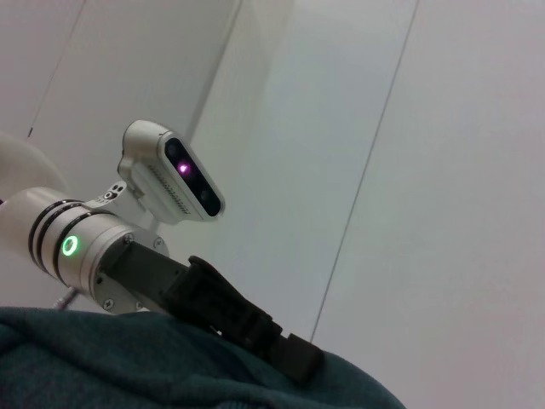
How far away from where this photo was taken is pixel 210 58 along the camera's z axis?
4.279 feet

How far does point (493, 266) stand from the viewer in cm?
47.7

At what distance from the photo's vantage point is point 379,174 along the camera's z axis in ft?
2.109

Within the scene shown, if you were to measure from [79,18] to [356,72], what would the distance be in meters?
0.729

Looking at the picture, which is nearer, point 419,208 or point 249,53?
point 419,208

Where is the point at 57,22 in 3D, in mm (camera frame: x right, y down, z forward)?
(-483, -403, 1140)

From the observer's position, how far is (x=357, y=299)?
60.5 cm

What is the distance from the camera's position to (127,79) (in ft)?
3.966

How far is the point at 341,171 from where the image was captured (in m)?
0.706

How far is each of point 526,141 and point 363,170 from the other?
217 millimetres

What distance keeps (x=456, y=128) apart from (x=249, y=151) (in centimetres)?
45.1

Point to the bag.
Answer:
(129, 367)

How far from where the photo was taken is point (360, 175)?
671 mm

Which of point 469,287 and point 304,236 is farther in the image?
point 304,236

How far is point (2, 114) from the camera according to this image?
1.091m

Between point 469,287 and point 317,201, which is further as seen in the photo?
point 317,201

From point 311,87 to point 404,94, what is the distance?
0.718ft

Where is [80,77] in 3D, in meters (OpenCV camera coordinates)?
(-0.442, -0.288, 1.162)
